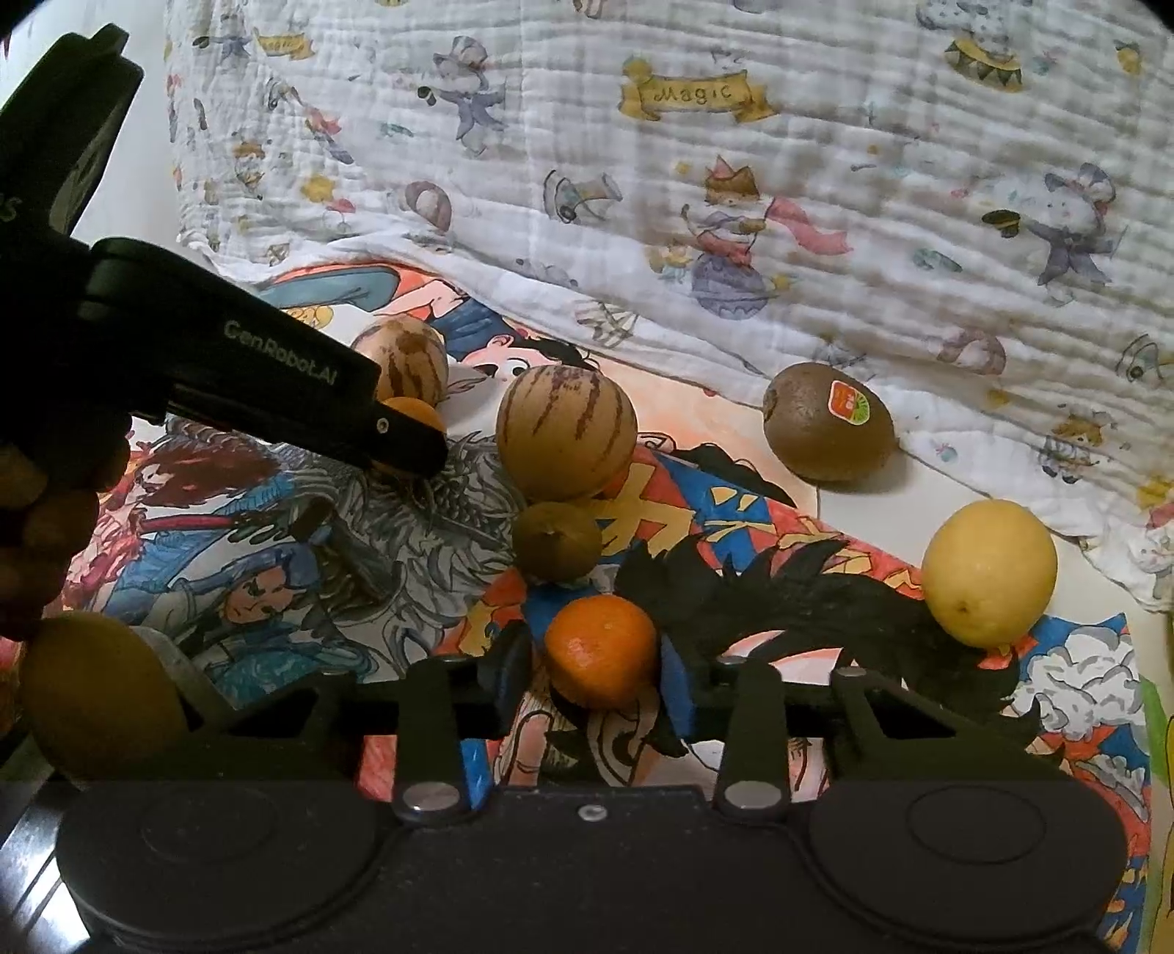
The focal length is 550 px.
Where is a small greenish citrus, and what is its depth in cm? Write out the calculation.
Location: (558, 541)
Edges: (513, 543), (602, 543)
Apparent span = 602 − 513 = 89 px
Real span ≈ 2.9 cm
Depth = focal length × real span ÷ apparent span = 550 × 2.9 ÷ 89 = 17.9 cm
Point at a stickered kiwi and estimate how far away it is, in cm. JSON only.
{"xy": [828, 422], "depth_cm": 21.3}
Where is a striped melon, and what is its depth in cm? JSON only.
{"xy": [565, 433], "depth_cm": 18.6}
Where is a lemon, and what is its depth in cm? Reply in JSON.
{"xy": [987, 572], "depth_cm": 15.3}
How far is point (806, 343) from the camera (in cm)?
25.2
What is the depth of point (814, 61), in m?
0.160
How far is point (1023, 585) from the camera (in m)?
0.146
